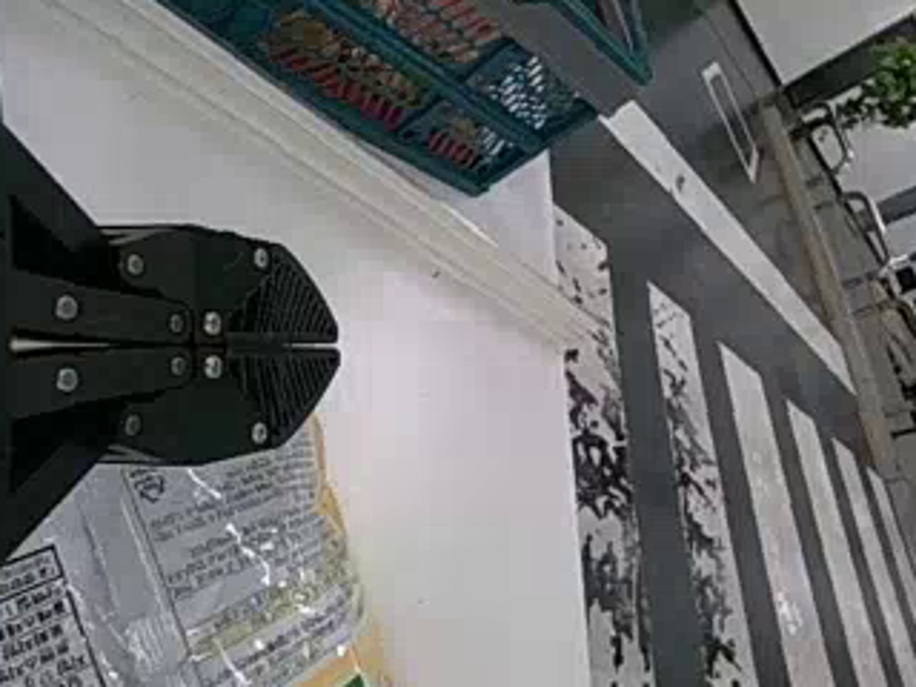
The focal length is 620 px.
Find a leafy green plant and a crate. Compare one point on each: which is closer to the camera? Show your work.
Leafy green plant: pixel (888, 101), depth ≈ 756.4 cm
Crate: pixel (407, 67), depth ≈ 35.7 cm
Depths: 35.7 < 756.4
Answer: crate
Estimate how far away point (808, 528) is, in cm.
334.3
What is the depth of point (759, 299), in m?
4.233
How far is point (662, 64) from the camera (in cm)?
441.4
